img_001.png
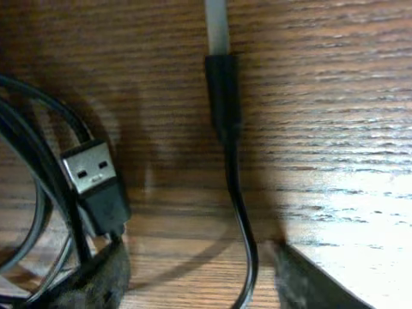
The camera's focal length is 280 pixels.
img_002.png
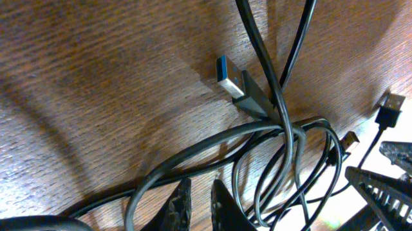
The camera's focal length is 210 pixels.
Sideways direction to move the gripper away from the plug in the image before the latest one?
Right.
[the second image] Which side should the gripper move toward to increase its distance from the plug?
Left.
